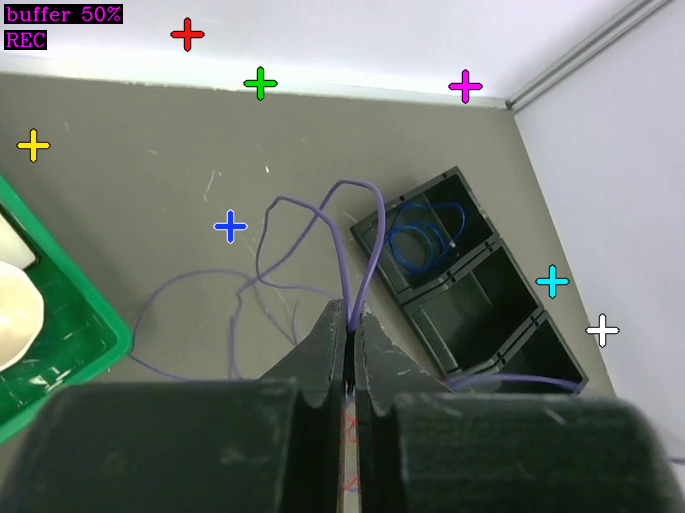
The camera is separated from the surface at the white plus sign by 77.9 cm.
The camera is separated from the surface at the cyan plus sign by 74.4 cm.
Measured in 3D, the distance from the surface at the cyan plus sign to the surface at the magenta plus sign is 39.3 cm.
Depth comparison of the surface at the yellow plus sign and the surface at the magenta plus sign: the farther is the surface at the magenta plus sign.
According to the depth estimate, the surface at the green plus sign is 58.1 cm from the camera.
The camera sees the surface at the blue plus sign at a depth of 50.0 cm.
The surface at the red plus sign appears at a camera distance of 49.4 cm.
